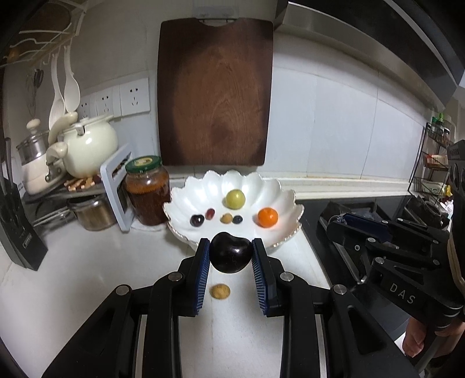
Q: If you average the pixel positions of the jar and the tan fruit at [219, 291], is the result to the left or right of the jar?
A: Right.
Q: Numbering the items starting from the image's left edge, which gets number 1, the jar or the tan berry?
A: The jar.
